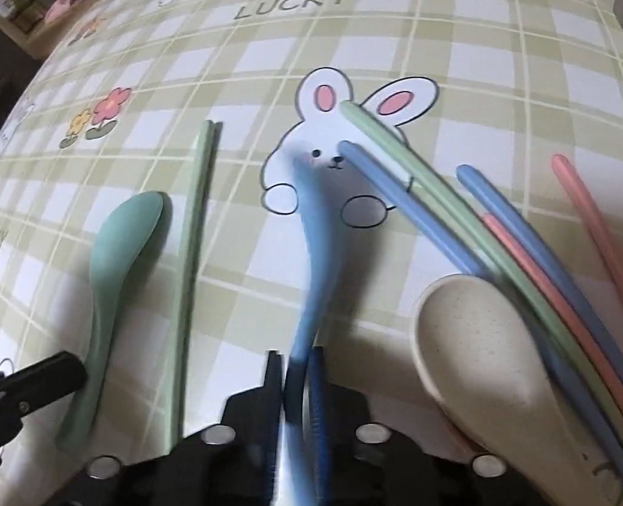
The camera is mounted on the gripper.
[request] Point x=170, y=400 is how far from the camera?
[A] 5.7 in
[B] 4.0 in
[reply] [A]
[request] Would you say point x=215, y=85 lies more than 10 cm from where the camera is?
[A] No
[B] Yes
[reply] [B]
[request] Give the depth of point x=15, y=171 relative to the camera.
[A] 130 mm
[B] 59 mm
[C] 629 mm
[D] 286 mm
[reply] [D]
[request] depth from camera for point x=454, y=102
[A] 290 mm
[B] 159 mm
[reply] [B]
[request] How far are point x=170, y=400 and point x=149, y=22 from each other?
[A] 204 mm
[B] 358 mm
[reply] [B]
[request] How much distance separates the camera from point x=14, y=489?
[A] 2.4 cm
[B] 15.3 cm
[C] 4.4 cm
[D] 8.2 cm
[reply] [B]
